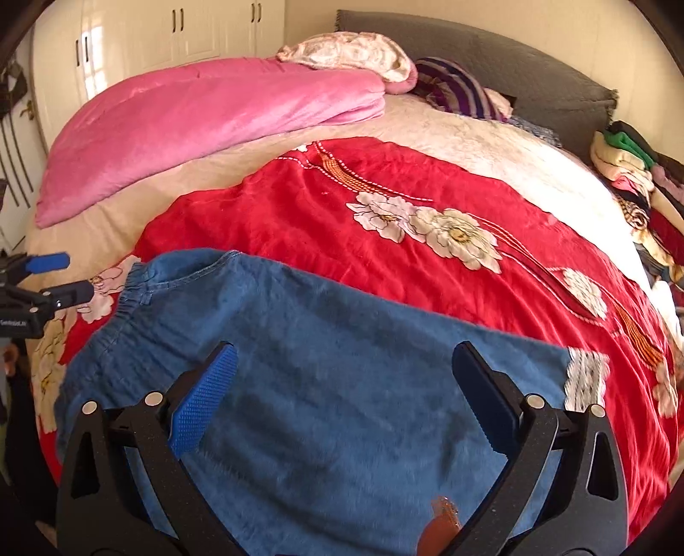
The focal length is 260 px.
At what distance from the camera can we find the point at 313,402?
164 mm

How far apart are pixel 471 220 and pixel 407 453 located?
314mm

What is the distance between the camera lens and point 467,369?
0.304ft

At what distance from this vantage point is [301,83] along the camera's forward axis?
0.54 meters

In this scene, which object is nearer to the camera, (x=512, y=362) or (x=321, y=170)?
(x=512, y=362)

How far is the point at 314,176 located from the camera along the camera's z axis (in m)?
0.38

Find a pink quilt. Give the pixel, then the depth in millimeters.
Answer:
[193,119], 423 millimeters

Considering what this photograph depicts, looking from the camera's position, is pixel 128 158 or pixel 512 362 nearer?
pixel 512 362

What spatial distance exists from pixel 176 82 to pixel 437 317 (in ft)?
2.39

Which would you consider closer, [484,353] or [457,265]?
[484,353]

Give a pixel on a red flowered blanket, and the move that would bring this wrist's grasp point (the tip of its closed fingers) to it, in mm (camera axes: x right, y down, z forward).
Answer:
(342, 222), offset (0, -93, 168)

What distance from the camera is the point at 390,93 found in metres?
1.07

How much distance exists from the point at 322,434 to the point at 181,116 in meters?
0.60

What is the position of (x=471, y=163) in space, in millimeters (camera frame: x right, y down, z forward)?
(316, -265, 546)

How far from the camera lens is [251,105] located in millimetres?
481

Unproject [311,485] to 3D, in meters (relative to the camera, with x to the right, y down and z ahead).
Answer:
(-0.018, 0.127, 0.119)

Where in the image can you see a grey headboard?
(492, 46)

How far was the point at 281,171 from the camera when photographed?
378 mm

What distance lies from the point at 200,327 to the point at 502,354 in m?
0.26

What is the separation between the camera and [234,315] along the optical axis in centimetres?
20.2
